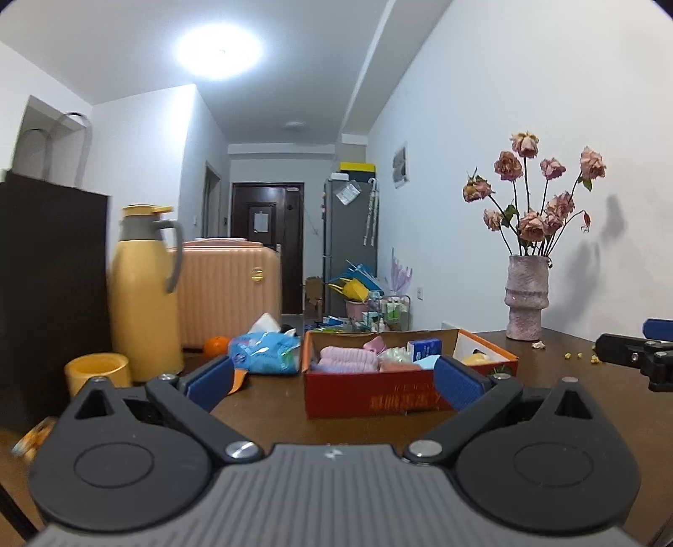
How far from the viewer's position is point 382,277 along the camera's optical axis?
3099 millimetres

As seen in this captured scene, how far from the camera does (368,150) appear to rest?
12.030ft

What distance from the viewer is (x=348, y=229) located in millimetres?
3258

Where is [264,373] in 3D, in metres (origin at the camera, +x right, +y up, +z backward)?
(-0.129, -0.167, -0.545)

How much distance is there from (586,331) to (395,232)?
6.852 ft

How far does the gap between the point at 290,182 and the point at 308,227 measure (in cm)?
79.0

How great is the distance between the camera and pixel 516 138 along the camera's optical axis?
630 mm

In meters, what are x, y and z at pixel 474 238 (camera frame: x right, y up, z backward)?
(0.681, 0.207, -1.422)

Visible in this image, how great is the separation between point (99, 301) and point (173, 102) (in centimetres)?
300.7

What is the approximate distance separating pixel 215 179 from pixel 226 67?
1861 mm

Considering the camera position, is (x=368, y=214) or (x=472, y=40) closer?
(x=472, y=40)

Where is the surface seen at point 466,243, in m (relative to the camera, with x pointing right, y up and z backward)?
(0.669, 0.188, -1.497)

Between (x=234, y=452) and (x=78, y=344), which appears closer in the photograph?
(x=234, y=452)

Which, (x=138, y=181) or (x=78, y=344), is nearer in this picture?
(x=78, y=344)

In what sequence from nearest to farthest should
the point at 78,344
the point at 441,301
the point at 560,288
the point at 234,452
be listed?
the point at 234,452, the point at 78,344, the point at 560,288, the point at 441,301

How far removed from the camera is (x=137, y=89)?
2315 millimetres

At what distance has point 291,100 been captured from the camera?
3.09 metres

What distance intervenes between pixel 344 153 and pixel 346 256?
1482 millimetres

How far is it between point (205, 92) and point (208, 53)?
759 mm

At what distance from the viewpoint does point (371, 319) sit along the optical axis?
8.343 feet

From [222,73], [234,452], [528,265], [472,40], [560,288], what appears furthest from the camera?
[222,73]

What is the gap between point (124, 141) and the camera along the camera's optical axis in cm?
241.2

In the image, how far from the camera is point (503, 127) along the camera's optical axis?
3.541 ft
